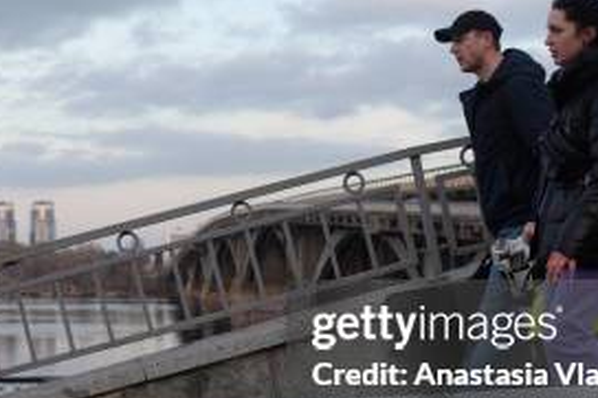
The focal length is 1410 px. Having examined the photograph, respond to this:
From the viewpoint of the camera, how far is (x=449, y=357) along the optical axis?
4373 mm

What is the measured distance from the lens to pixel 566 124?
4664 mm

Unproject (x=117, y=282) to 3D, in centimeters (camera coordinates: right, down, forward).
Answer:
(-114, 53, 882)

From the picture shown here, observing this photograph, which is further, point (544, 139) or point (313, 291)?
point (313, 291)

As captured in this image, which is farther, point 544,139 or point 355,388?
point 544,139

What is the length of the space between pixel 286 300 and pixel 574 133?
337 centimetres

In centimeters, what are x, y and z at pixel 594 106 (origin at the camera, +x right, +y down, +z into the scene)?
(93, -29, 456)

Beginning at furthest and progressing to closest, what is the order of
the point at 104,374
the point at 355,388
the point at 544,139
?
the point at 104,374
the point at 544,139
the point at 355,388

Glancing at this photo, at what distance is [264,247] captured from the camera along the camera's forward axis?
18887 mm

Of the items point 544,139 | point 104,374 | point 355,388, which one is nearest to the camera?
point 355,388

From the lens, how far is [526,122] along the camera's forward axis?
5.39 m

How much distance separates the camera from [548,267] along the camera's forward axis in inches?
177

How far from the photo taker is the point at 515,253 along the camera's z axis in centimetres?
492

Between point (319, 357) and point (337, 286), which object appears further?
point (337, 286)

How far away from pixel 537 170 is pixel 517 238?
48 cm

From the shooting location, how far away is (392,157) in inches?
316

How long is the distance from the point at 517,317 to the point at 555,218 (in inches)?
13.7

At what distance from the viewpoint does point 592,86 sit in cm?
463

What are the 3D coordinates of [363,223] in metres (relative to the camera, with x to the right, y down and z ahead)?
(0.36, 0.13, 7.91)

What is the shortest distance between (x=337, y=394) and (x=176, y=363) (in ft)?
12.7

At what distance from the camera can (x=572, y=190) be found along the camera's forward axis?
4.67 meters

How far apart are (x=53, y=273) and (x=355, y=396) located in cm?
475

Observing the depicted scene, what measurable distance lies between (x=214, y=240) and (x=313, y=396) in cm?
426
